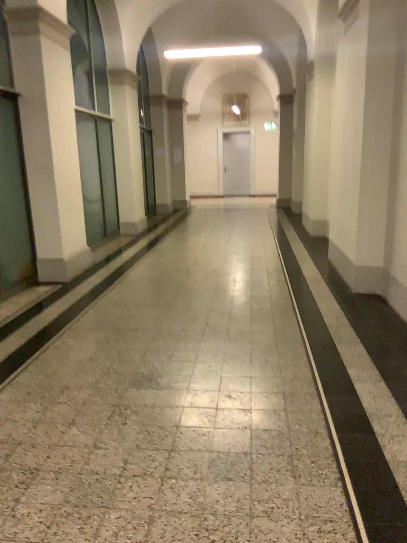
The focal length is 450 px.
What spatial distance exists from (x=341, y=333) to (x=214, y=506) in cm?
213

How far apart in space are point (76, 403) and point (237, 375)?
41.1 inches

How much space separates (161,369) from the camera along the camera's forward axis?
313cm

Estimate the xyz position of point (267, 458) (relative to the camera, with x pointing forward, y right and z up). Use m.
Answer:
(2.17, 0.31, -0.93)

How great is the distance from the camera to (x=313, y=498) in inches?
75.2

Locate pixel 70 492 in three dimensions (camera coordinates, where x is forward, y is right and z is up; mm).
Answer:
(1991, -589, -1005)

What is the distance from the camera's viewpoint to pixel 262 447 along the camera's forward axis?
7.39 ft

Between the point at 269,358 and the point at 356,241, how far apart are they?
2117 millimetres

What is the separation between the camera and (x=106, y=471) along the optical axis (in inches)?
83.6

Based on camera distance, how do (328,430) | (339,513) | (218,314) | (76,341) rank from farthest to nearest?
(218,314)
(76,341)
(328,430)
(339,513)

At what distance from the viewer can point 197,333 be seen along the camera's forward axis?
12.3 ft

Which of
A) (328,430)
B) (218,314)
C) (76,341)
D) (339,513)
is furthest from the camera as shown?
(218,314)

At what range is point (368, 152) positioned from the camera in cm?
450

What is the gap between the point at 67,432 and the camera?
2426 millimetres

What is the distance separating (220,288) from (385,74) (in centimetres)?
266

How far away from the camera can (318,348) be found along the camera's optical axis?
11.1 feet

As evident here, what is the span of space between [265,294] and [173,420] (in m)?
2.38

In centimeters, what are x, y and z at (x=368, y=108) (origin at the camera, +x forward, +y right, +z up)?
(436, 162, 153)

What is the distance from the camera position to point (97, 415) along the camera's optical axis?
2.58m

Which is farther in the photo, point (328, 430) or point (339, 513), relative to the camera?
point (328, 430)

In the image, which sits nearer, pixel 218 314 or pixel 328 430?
pixel 328 430

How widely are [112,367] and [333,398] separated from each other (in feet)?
4.94

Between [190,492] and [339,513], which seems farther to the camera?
[190,492]
